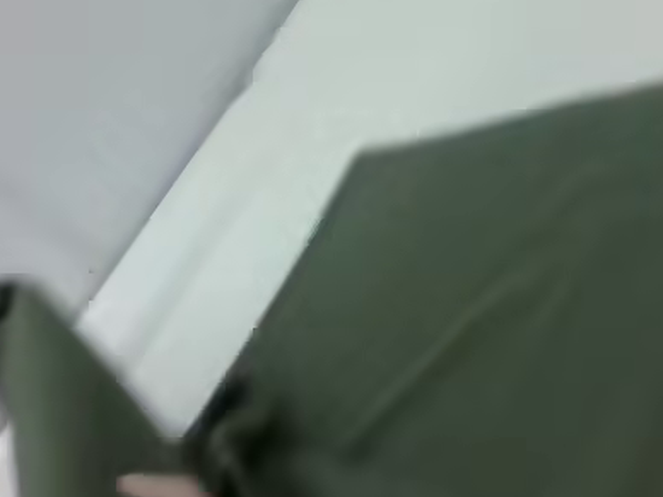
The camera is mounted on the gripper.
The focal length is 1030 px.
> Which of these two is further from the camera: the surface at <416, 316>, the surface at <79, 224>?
The surface at <79, 224>
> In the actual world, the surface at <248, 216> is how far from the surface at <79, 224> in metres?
0.229 m
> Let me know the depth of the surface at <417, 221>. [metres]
0.554 m
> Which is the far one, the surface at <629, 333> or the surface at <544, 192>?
The surface at <544, 192>
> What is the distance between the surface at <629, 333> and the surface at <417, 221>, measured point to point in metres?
0.189 m
